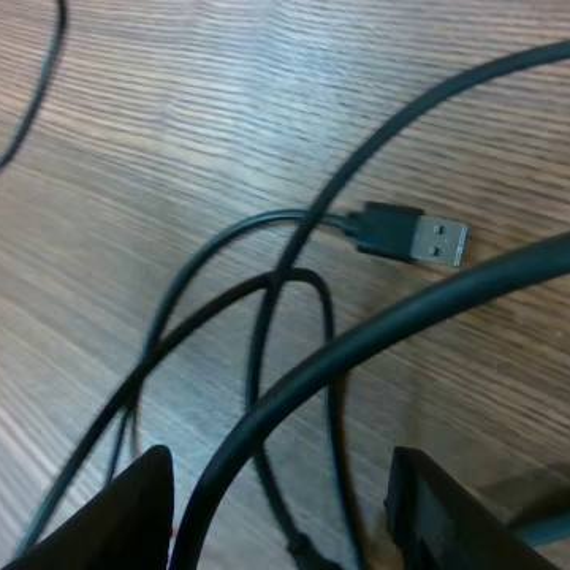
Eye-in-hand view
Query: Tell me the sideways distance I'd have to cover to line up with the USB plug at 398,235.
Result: right by 3.0 centimetres
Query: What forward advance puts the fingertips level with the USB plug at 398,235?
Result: 6.4 centimetres
